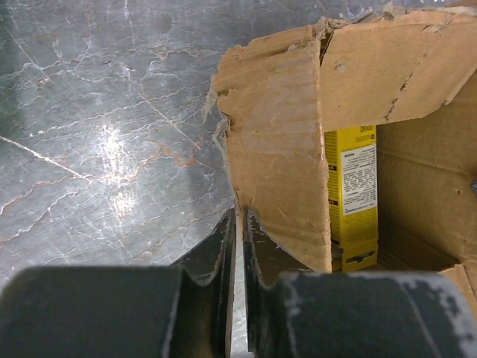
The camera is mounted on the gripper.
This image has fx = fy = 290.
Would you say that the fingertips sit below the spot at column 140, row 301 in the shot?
no
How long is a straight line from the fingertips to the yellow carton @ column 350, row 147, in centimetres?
about 11.9 centimetres
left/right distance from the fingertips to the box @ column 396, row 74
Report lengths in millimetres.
71 millimetres to the right
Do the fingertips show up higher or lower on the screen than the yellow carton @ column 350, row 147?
lower
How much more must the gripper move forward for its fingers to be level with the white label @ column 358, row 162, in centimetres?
about 7.5 centimetres
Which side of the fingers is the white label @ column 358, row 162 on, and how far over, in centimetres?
9.3 centimetres to the right
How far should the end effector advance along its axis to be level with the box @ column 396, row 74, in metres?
about 0.037 metres
